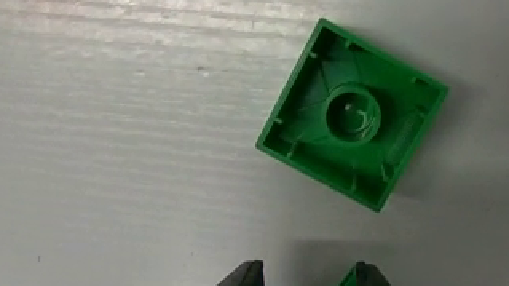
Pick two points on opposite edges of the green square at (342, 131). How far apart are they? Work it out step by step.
Physical size ≈ 3.1 cm
Endpoints: (317, 179), (385, 53)
Apparent size = √((385 - 317)² + (179 - 53)²) = 143 px
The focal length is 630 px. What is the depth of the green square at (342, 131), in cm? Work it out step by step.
Depth = focal length · physical size / apparent size = 630 · 3.1 / 143 = 13.7 cm
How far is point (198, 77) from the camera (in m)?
0.158
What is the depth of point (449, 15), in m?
0.152
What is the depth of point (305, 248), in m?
0.167
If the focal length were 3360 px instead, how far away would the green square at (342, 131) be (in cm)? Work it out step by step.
Depth = focal length · physical size / apparent size = 3360 · 3.1 / 143 = 72.8 cm
